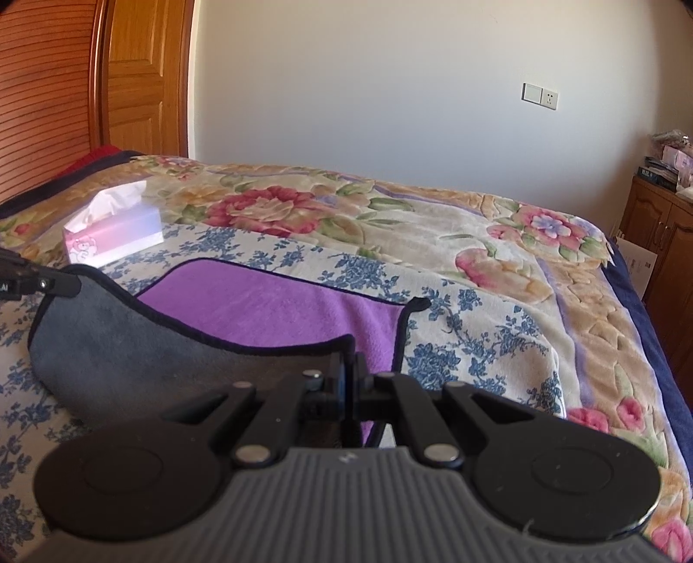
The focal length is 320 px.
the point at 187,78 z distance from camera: 138.3 centimetres
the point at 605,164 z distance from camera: 100.9 centimetres
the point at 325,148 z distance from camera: 143.9 centimetres
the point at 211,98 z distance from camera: 146.5 centimetres
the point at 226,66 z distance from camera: 134.1 centimetres
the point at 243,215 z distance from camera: 55.4 centimetres
